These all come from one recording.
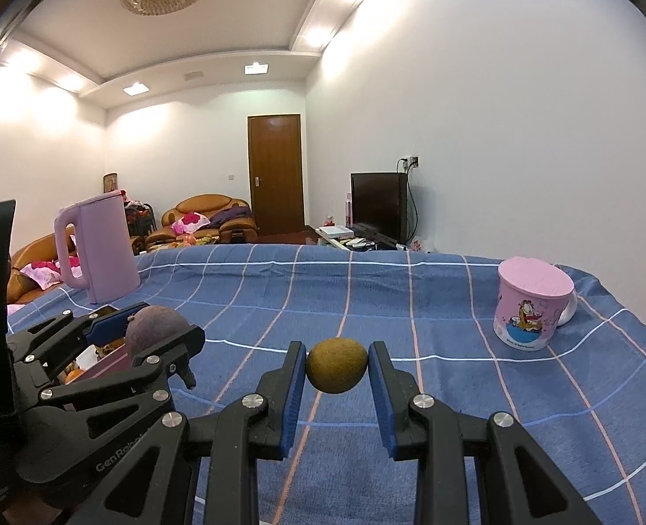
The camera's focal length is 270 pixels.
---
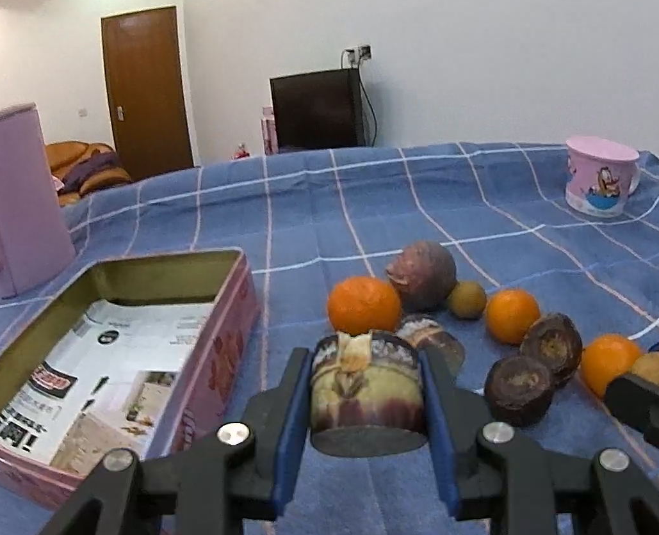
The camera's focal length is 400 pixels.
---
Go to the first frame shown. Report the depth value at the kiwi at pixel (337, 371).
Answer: 0.3 ft
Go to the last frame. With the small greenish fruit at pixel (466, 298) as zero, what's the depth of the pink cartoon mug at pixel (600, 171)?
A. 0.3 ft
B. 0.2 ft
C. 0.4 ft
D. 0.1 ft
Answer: C. 0.4 ft
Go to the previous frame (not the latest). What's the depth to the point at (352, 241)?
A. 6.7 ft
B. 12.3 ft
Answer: A. 6.7 ft
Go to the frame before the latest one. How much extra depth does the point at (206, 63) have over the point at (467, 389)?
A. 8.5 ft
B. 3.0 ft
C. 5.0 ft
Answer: A. 8.5 ft
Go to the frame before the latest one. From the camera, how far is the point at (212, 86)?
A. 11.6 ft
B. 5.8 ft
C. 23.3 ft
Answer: A. 11.6 ft
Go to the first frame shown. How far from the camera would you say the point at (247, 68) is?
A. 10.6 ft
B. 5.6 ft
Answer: A. 10.6 ft
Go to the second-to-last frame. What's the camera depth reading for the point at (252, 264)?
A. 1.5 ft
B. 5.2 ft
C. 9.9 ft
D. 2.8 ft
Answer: A. 1.5 ft
